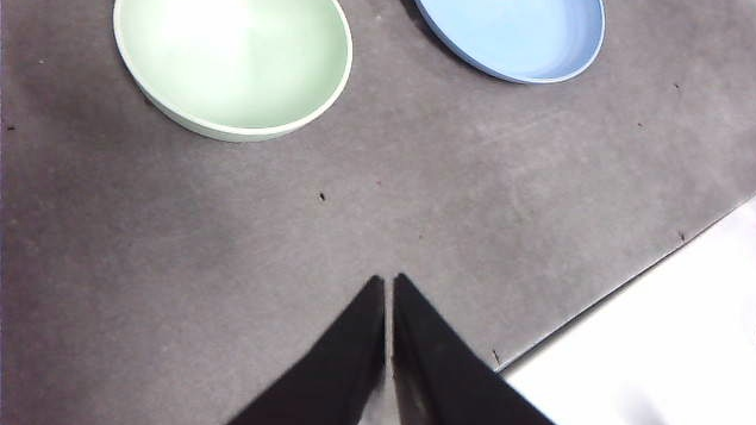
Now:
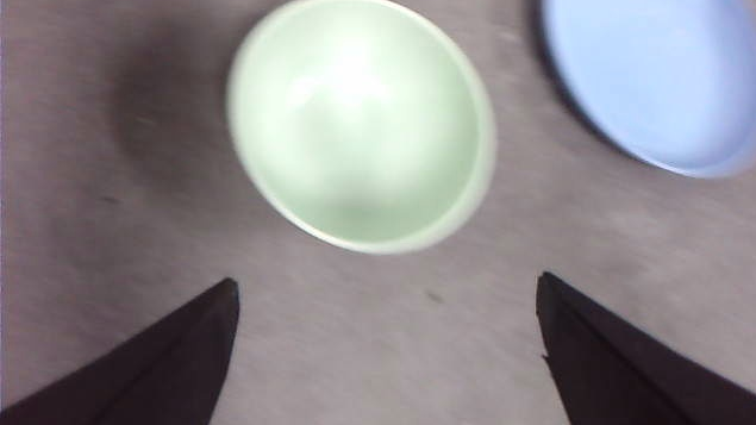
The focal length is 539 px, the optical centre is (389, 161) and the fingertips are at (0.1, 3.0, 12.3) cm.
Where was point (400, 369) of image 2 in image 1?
[295, 255]
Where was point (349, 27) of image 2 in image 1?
out of view
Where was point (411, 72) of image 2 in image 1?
[283, 4]
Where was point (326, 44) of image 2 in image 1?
out of view
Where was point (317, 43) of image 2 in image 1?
out of view
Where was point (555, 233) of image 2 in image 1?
[429, 142]
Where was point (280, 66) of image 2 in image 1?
out of view
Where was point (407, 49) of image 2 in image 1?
out of view
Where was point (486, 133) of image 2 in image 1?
[352, 47]
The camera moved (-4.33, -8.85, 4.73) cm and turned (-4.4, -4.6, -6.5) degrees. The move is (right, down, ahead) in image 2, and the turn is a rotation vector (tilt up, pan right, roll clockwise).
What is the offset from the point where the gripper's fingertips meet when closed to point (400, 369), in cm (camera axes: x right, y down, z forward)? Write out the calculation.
Match in image 1: (295, 255)
Lens distortion: small
Corrected for the turn = (295, 255) rotated by (4.4, 4.6, 6.5) degrees = (332, 204)
Shift in y = 204 − 369 = -165 px
Pixels from centre = 204 − 161 = 43 px
Depth = (focal length × move down − pixels from centre × move ahead) / shift = (539 × (-8.85) − 43 × 4.73) / (-165) = (-4770.15 − 203.39) / (-165) = -4973.54 / (-165) = 30.1 cm
Right of the camera = (x − centre x) × depth / focal length = (400 − 389) × 30.1 / 539 = 0.6 cm
Down from the camera = (y − centre y) × depth / focal length = (369 − 161) × 30.1 / 539 = 11.6 cm
Offset = (right, down, depth) − fingertips = (0.6, 11.6, 30.1) − (0.1, 3.0, 12.3) = (0.5, 8.6, 17.8) cm
Is that point where the fingertips would close? no
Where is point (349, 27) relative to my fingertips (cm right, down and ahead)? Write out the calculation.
Match in image 1: out of view, so can't triangulate
Depth ≈ 30.4 cm
Right of the camera = (x − centre x) × depth / focal length = (349 − 389) × 30.4 / 539 = -2.3 cm
Down from the camera = (y − centre y) × depth / focal length = (27 − 161) × 30.4 / 539 = -7.6 cm
Offset = (right, down, depth) − fingertips = (-2.3, -7.6, 30.4) − (0.1, 3.0, 12.3) = (-2.4, -10.6, 18.1) cm
Is that point where the fingertips would close? no
